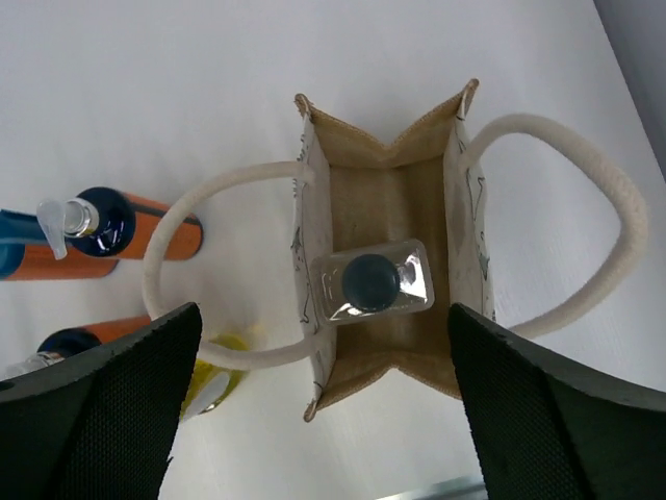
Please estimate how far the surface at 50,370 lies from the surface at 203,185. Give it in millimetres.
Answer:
163 mm
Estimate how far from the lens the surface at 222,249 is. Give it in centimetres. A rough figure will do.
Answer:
44 cm
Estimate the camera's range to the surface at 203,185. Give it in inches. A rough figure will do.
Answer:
9 in
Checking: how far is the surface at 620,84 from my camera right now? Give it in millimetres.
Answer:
399 mm
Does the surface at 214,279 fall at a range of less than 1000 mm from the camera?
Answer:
yes
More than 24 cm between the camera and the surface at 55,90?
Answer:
yes
